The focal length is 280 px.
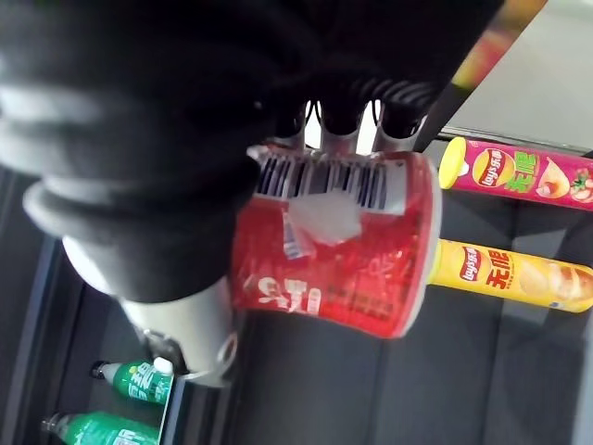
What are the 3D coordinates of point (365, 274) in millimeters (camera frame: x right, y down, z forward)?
(24, 13, 89)

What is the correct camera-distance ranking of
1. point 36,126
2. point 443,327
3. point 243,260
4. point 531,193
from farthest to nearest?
point 443,327 → point 531,193 → point 243,260 → point 36,126

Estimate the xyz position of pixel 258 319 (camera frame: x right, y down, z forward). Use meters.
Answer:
(-0.060, 0.173, 0.561)

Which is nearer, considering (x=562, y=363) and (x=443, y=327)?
(x=562, y=363)

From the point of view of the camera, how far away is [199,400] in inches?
12.99

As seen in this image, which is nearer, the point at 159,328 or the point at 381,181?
the point at 159,328

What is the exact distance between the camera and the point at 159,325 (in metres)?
0.070

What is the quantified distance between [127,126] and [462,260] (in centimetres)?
41.3

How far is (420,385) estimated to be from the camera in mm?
521

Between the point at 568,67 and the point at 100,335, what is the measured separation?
3.949 ft

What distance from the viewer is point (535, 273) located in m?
0.352

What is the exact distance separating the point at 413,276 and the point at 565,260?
19.58 inches

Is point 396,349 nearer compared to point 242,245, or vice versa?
point 242,245

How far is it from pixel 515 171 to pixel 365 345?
0.372 meters

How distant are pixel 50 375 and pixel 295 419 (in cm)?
51.9

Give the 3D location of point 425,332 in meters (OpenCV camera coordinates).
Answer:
(0.259, 0.188, 0.532)

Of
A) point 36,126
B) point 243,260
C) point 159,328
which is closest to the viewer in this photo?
point 36,126

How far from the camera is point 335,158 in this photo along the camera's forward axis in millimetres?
101

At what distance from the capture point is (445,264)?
14.53 inches

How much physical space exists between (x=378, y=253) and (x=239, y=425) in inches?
23.41

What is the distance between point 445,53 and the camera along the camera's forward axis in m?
0.067

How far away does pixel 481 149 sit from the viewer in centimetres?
35.7

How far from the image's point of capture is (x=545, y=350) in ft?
1.375
